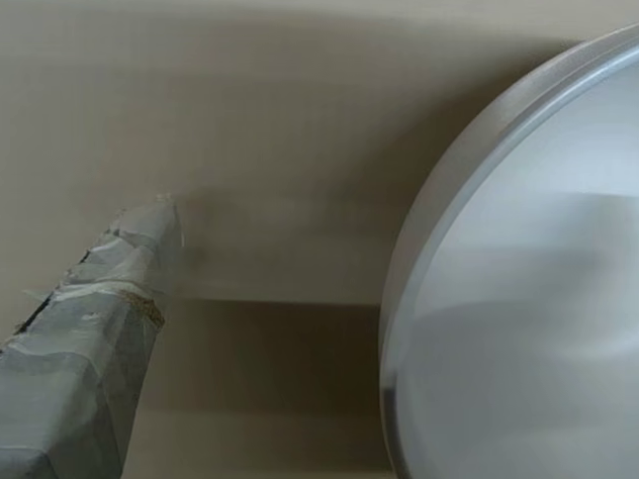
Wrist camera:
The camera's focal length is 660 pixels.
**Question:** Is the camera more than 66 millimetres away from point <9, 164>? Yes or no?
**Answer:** Yes.

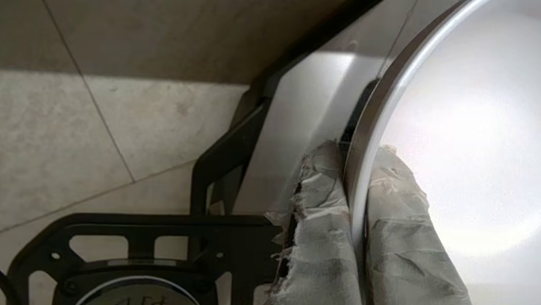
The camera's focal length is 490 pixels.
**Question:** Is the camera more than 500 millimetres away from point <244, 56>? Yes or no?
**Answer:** Yes.

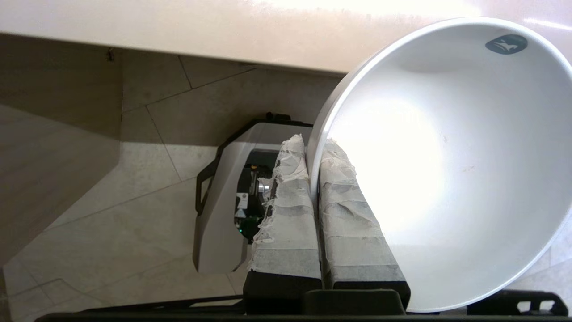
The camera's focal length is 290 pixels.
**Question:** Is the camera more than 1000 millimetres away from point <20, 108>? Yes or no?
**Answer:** No.

